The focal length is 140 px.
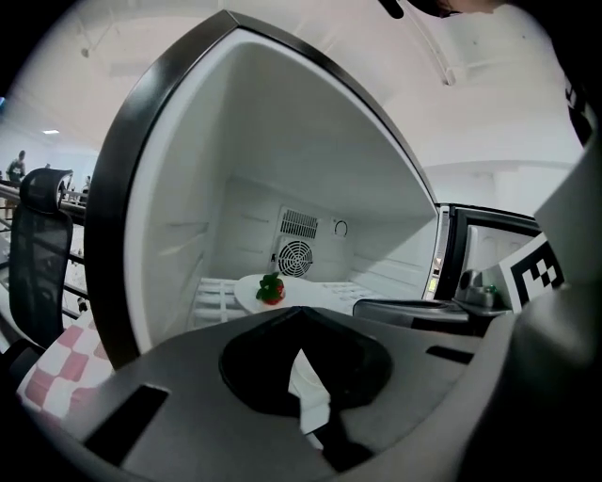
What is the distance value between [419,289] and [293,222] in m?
0.286

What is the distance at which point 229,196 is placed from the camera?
218 mm

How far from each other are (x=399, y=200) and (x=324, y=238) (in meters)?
0.180

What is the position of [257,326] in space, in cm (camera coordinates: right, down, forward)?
(-2.5, 4.9, 7.2)

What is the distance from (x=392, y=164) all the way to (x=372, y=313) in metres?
0.157

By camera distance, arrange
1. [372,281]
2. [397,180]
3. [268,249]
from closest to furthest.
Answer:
[397,180]
[268,249]
[372,281]

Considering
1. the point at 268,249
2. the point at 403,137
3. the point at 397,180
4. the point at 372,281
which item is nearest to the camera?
the point at 403,137

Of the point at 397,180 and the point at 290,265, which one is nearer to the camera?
the point at 397,180

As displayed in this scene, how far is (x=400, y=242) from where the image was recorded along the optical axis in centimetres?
27.0

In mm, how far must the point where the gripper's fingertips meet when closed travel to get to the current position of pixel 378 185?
170

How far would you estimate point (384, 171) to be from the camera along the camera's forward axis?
13.7 centimetres

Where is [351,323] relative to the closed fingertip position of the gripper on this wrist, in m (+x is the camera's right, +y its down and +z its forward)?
(0.021, -0.005, -0.037)

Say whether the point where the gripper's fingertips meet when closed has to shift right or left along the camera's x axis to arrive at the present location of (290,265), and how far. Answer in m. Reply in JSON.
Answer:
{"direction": "left", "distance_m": 0.029}

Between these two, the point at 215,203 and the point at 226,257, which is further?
the point at 226,257

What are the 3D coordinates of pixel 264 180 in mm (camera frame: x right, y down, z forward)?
(-57, -96, 215)

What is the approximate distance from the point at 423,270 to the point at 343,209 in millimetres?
208

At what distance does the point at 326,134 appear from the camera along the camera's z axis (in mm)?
102

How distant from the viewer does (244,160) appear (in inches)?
6.18

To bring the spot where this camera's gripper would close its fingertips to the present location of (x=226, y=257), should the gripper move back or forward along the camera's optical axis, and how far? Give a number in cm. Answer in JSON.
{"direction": "forward", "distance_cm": 11.9}

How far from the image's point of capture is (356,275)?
0.349 metres

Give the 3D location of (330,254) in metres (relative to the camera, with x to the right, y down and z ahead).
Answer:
(0.075, 0.037, 0.348)

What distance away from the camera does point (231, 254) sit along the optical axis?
233 mm

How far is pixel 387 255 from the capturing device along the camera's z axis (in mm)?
291

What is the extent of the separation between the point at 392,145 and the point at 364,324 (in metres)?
0.140

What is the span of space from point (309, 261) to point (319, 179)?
0.182 metres

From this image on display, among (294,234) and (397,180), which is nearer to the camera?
(397,180)

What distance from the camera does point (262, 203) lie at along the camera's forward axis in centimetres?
24.8
